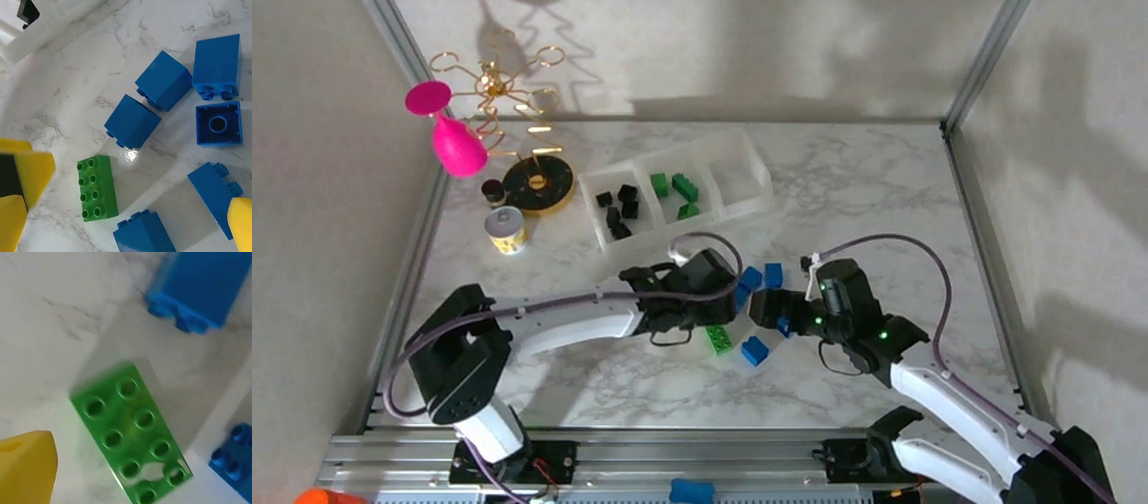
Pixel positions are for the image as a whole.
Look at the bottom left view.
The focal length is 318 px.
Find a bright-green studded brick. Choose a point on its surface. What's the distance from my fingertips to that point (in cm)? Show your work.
Where the fingertips would meet: at (162, 448), depth ≈ 9.5 cm
Bright-green studded brick: at (130, 436), depth ≈ 13.9 cm
Ahead = object depth - fingertip depth = 13.9 - 9.5 = 4.4 cm
Right of the fingertips ≈ -1.3 cm
Down from the fingertips ≈ 0.8 cm
Distance = √(ahead² + right² + down²) = √(4.4² + (-1.3)² + 0.8²) = 4.7 cm
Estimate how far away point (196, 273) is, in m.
0.132
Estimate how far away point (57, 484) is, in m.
0.152
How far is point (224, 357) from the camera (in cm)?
17.4
